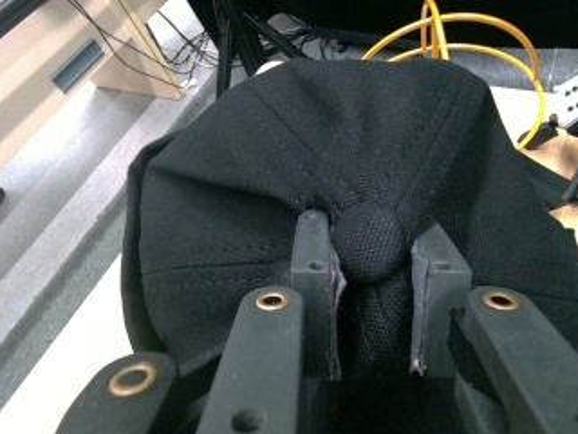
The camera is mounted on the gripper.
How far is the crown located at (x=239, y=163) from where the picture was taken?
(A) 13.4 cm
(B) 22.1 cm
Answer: (A)
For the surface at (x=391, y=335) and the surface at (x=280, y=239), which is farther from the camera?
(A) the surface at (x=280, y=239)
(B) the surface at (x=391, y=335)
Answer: (A)
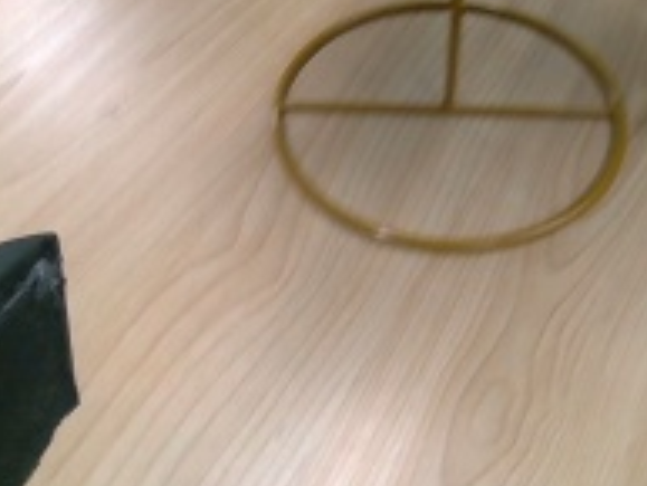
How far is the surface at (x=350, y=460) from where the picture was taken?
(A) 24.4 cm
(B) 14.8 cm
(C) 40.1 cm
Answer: (A)
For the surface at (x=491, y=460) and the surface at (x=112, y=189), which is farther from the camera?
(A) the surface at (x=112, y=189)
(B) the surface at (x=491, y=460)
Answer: (A)
